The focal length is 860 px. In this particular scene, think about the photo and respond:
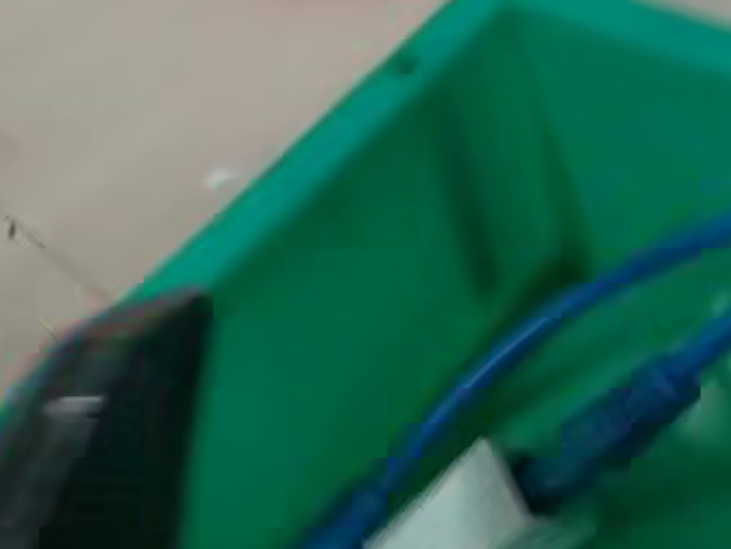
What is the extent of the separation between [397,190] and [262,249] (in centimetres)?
2.7

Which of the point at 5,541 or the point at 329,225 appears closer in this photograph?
the point at 5,541

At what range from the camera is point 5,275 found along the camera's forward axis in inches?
10.08

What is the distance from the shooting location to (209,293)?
12.8 cm

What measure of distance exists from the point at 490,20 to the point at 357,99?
27 mm

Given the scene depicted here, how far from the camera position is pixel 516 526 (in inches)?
5.26

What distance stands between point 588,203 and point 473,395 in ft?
0.140

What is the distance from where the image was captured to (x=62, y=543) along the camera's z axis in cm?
6.4

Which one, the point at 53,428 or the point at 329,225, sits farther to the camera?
the point at 329,225

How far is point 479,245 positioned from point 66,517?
109 millimetres

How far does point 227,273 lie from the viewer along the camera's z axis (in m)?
0.129

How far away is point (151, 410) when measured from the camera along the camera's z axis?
3.17 inches

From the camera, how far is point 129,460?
7.5cm

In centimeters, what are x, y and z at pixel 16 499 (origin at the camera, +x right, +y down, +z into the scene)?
(-2.5, 1.6, 6.3)

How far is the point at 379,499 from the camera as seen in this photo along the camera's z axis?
0.160 metres

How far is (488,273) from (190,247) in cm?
6.0

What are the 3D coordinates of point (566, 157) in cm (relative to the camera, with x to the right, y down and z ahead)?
(3.8, -2.2, 16.0)

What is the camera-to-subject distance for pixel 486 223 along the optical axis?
161 millimetres

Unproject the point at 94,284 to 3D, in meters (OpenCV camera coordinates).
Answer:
(-0.075, 0.002, 0.243)
